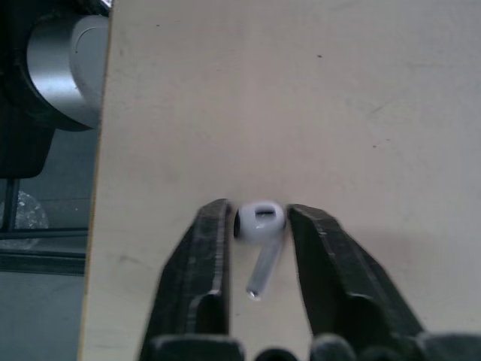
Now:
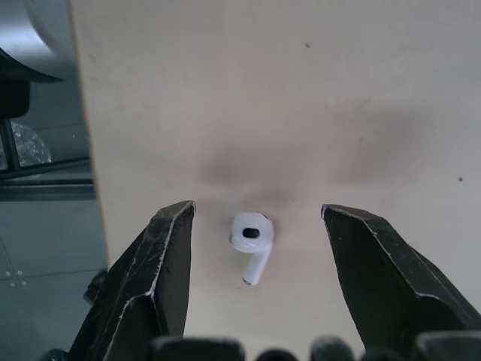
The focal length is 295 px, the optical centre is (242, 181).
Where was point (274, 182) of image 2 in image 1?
[286, 177]
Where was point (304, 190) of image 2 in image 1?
[317, 188]
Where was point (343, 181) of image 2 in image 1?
[358, 180]
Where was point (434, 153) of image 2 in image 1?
[449, 156]
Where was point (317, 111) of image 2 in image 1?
[330, 109]
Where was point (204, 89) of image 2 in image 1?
[223, 82]
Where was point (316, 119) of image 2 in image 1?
[328, 116]
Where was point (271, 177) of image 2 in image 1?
[283, 172]
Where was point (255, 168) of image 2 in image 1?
[266, 162]
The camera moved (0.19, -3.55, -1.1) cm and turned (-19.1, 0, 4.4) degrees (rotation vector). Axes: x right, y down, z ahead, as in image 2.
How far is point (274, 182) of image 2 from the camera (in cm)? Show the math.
In image 1: (286, 177)
Lens distortion: small
With the camera's turn undone = (286, 177) rotated by (19.1, 0, -4.4) degrees = (284, 71)
Shift in y = 71 − 182 = -111 px
Pixels from centre = 71 − 181 = -110 px
Depth = (focal length × move down − pixels from centre × move ahead) / shift = (295 × (-3.55) − (-110) × (-1.1)) / (-111) = (-1047.25 − 121) / (-111) = -1168.25 / (-111) = 10.5 cm
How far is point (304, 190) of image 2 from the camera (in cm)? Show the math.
In image 1: (317, 188)
Lens distortion: small
With the camera's turn undone = (317, 188) rotated by (19.1, 0, -4.4) degrees = (317, 80)
Shift in y = 80 − 190 = -110 px
Pixels from centre = 80 − 181 = -101 px
Depth = (focal length × move down − pixels from centre × move ahead) / shift = (295 × (-3.55) − (-101) × (-1.1)) / (-110) = (-1047.25 − 111.1) / (-110) = -1158.35 / (-110) = 10.5 cm
